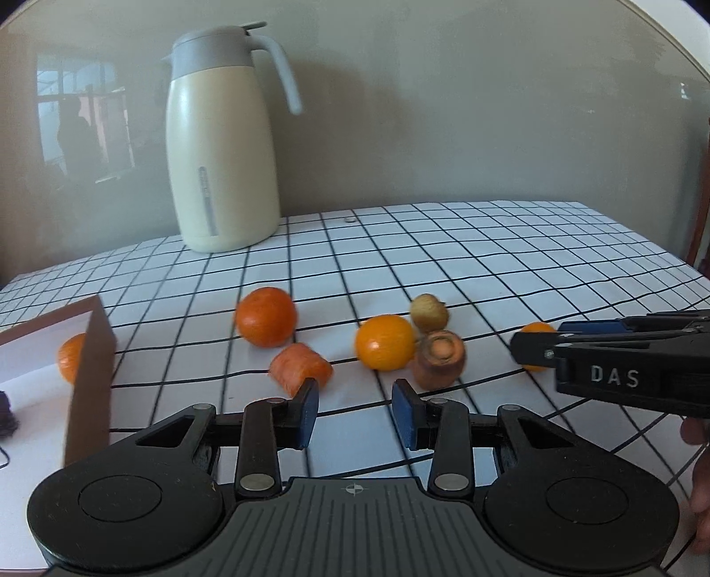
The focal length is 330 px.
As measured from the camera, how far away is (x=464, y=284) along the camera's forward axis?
11.46 inches

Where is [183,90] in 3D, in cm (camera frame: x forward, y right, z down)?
(27.2, -19.0, -23.9)

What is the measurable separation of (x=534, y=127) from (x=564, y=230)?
0.743 ft

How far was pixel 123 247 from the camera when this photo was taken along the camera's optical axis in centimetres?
43.2

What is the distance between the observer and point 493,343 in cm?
22.0

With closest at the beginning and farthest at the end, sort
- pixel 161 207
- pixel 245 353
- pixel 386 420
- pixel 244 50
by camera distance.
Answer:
pixel 386 420
pixel 245 353
pixel 244 50
pixel 161 207

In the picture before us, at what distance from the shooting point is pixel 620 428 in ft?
0.468

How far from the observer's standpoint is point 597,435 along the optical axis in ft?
0.469

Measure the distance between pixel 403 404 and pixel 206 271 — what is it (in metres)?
0.292

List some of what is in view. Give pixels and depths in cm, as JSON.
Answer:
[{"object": "darker tangerine", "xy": [265, 316], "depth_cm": 20.8}, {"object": "cream thermos jug", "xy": [222, 147], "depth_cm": 30.9}, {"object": "brown cardboard box", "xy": [91, 369], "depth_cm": 15.8}, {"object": "small brown round fruit", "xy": [428, 312], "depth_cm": 22.1}]

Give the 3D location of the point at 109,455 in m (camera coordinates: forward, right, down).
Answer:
(0.058, -0.059, 0.036)

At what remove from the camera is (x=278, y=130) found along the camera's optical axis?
0.425m

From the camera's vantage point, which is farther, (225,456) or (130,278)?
(130,278)

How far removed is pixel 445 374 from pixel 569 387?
74 mm

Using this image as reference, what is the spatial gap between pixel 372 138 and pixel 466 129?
163 mm

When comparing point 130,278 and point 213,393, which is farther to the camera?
point 130,278

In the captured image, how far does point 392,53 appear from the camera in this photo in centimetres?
39.0

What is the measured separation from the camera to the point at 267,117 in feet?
1.135
